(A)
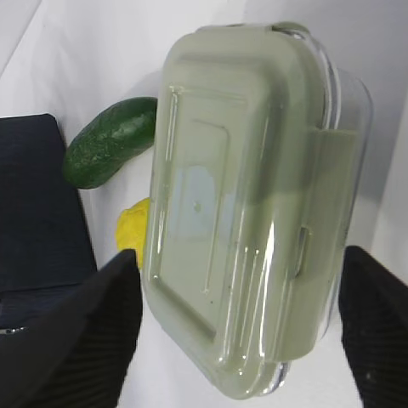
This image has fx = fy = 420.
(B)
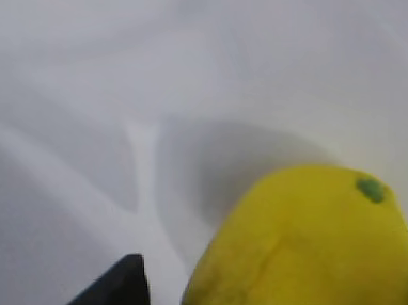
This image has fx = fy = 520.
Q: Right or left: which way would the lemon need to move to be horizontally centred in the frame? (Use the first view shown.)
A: right
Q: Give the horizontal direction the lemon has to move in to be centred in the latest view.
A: left
